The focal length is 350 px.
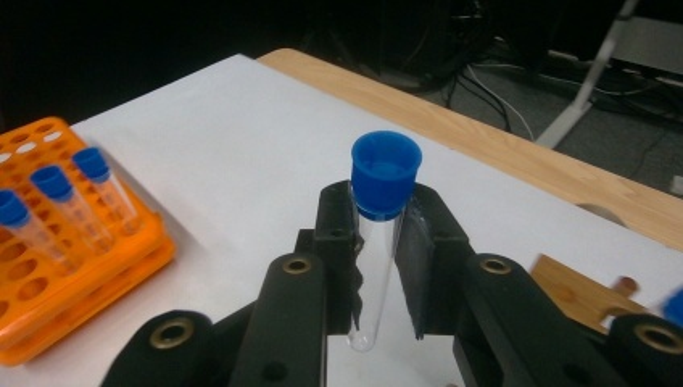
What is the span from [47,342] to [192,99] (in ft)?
1.131

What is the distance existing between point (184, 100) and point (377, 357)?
424 mm

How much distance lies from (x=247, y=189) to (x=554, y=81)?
6.160ft

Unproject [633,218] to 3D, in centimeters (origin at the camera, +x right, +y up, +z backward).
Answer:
(28.3, -2.5, -33.6)

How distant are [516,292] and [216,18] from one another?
135.2 centimetres

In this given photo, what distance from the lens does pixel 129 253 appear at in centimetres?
25.0

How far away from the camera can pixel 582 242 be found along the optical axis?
0.295 metres

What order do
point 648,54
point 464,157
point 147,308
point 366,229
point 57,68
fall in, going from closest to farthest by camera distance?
point 366,229
point 147,308
point 464,157
point 57,68
point 648,54

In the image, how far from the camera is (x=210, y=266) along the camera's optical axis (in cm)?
29.3

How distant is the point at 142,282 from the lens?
0.284 m

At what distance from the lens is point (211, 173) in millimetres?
376

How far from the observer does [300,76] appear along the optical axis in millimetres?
562

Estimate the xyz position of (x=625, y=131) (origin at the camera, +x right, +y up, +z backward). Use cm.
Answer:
(116.3, 25.0, -141.8)

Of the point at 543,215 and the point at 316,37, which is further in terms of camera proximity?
the point at 316,37

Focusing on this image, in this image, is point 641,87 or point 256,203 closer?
point 256,203

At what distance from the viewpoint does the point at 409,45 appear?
1.497m

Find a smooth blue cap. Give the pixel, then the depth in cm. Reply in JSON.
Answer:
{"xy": [387, 173], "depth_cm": 6.9}

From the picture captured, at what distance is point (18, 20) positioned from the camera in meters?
0.757
